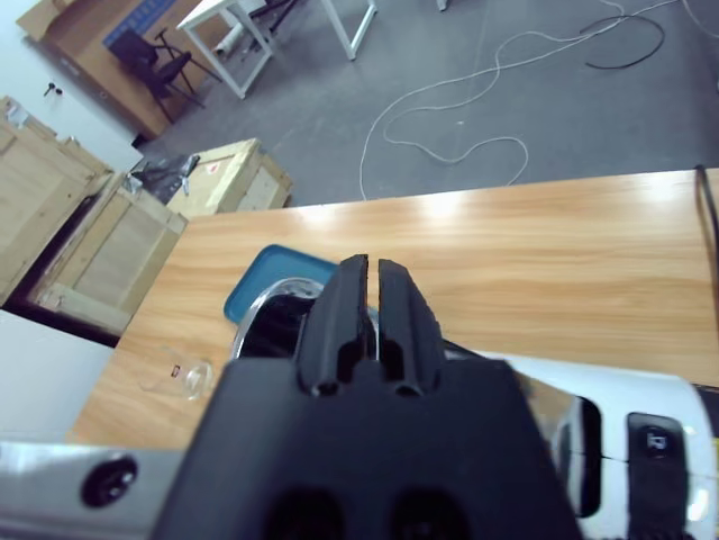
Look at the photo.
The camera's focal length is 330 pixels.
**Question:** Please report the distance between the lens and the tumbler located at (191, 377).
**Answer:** 58.8 centimetres

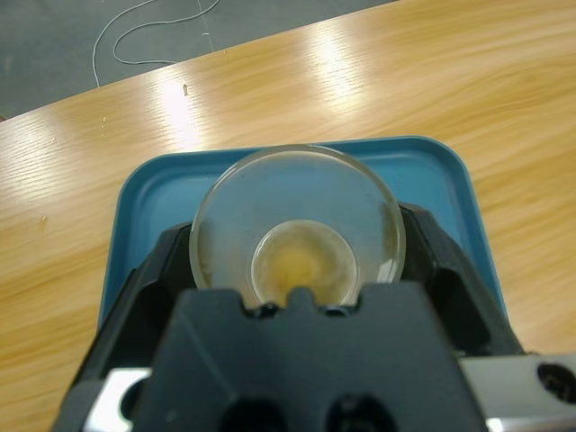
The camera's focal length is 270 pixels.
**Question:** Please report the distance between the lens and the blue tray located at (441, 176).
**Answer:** 18.8 centimetres

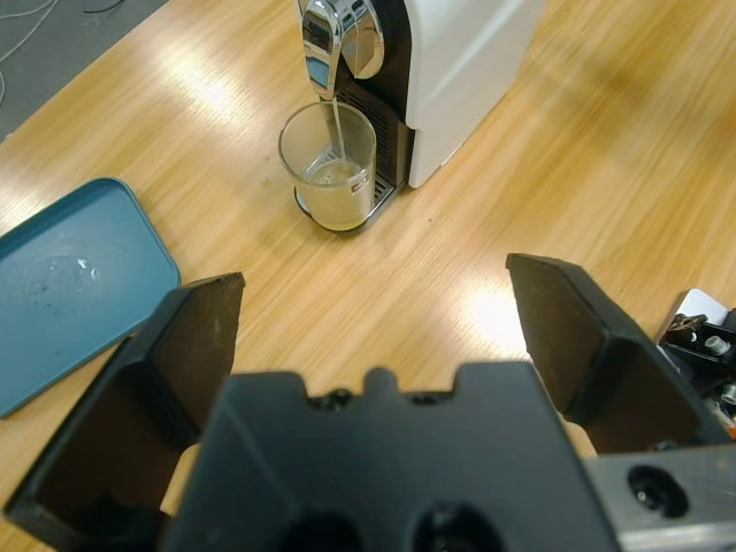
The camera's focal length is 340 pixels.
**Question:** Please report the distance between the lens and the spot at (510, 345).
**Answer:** 32.5 centimetres

